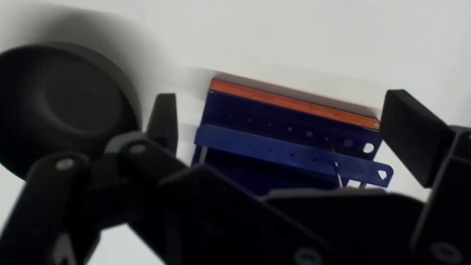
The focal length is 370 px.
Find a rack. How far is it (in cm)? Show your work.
Location: (257, 148)
Opposite edges: (199, 127), (392, 175)
Size in the image = √((392 − 199)² + (175 − 127)²) = 199 px
Actual size ≈ 20.3 cm
Depth = focal length × actual size / size in the image = 370 × 20.3 / 199 = 37.7 cm
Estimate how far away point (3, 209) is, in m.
0.500
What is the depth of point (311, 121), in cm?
40.3
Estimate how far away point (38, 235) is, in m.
0.078
